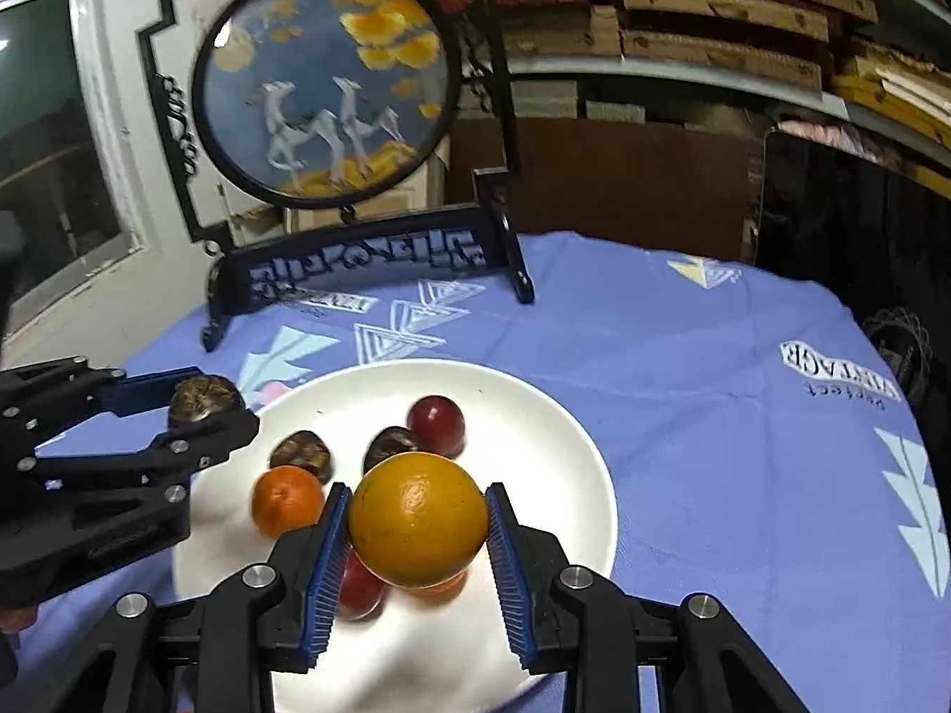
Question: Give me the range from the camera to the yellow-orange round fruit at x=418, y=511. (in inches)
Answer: 3.9

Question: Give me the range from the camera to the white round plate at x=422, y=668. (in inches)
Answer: 7.1

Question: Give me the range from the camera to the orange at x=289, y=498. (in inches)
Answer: 9.1

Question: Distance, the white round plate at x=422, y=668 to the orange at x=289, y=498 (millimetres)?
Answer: 117

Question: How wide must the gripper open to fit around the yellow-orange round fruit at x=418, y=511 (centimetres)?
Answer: 3.4

